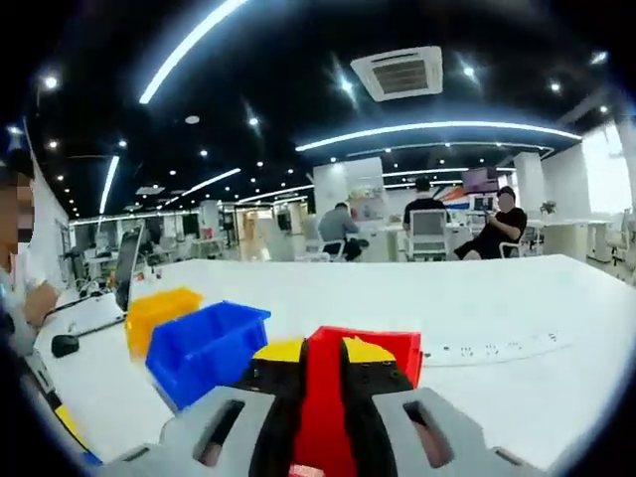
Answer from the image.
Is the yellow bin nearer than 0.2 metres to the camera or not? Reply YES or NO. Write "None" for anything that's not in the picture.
NO.
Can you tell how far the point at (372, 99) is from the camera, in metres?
2.45
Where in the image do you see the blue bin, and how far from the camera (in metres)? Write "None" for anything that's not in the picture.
(208, 348), 0.18 metres
